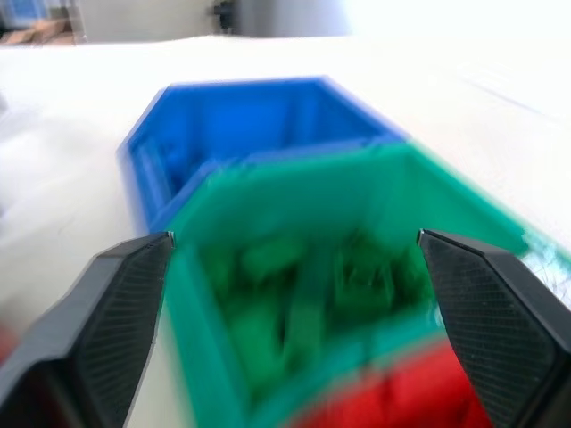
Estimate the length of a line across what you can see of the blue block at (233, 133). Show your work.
True size ≈ 17.7 cm
Edges: (130, 171), (344, 93)
Size in pixels = √((344 - 130)² + (171 - 93)²) = 228 px
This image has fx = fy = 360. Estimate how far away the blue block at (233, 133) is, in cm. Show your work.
Distance = focal length × true size / size in pixels = 360 × 17.7 / 228 = 27.9 cm
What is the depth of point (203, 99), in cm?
27.5
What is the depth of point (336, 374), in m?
0.109
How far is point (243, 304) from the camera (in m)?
0.182
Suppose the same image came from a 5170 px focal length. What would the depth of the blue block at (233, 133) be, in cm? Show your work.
Distance = focal length × true size / size in pixels = 5170 × 17.7 / 228 = 401.4 cm
